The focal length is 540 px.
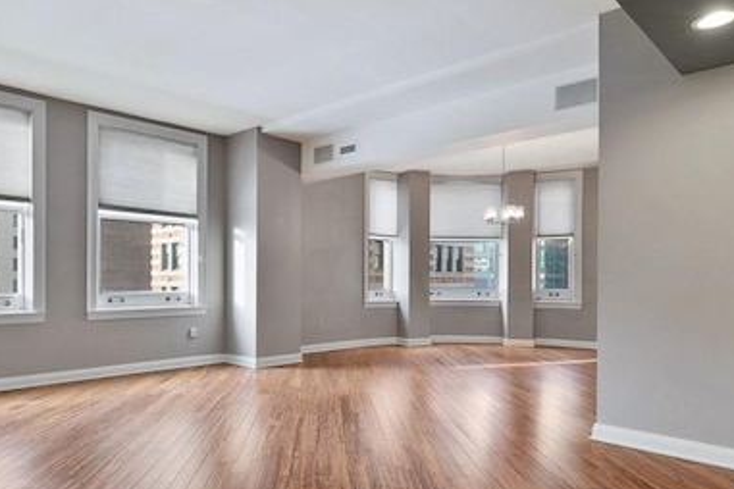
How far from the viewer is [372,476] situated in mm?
3007

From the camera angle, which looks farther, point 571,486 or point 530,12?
point 530,12

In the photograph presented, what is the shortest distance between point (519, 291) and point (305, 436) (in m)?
6.62

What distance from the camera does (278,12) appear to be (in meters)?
3.81

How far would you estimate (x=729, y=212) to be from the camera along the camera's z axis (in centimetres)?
358

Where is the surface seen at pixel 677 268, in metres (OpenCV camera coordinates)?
(1.93, 0.17, 3.72)

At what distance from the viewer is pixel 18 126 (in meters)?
5.12

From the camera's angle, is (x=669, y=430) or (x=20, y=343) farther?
(x=20, y=343)

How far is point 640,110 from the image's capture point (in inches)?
153

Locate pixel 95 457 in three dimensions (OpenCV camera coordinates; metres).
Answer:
(-1.69, 1.32, 3.10)

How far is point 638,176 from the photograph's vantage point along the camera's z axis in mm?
3880

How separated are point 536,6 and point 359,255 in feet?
18.4

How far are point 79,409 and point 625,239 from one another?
4.39m

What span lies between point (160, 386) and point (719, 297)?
15.5 feet

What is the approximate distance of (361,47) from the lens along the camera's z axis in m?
4.44

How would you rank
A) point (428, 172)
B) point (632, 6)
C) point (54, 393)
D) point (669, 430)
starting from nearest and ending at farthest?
point (632, 6), point (669, 430), point (54, 393), point (428, 172)

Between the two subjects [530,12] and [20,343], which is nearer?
[530,12]

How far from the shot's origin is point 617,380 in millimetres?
3880

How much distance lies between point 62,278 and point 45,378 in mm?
1044

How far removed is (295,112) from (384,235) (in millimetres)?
3696

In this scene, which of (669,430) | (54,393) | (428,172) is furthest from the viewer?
(428,172)

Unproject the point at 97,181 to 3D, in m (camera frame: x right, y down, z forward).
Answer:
(-2.97, -0.68, 5.69)

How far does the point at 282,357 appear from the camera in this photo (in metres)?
6.95
